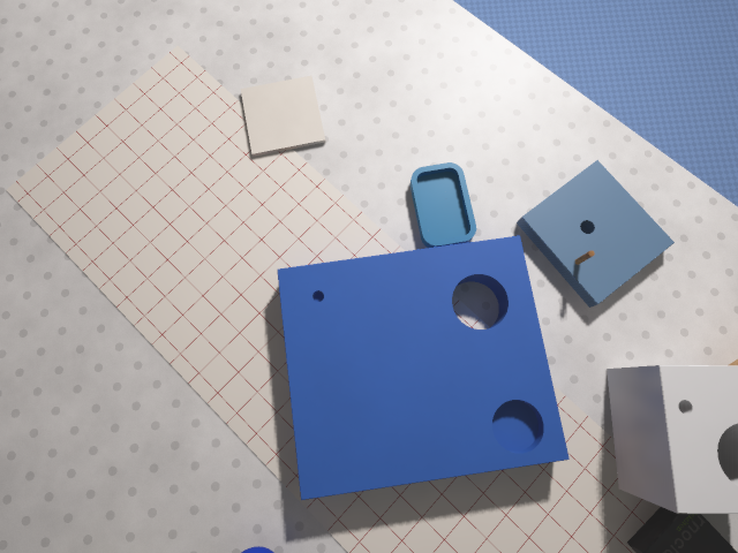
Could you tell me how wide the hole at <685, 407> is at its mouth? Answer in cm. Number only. 1.0
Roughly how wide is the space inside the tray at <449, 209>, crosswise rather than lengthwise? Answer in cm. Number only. 3.9
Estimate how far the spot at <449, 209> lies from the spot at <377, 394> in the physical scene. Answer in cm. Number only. 18.4
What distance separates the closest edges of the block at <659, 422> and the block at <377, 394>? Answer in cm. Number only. 5.1
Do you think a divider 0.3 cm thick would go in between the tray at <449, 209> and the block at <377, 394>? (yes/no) Yes
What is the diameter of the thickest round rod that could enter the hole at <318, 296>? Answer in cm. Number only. 1.0
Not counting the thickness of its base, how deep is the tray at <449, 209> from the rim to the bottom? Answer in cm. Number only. 0.8
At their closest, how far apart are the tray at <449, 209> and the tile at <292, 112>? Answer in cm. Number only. 9.2
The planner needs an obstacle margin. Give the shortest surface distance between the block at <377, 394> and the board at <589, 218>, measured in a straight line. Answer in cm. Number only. 1.9
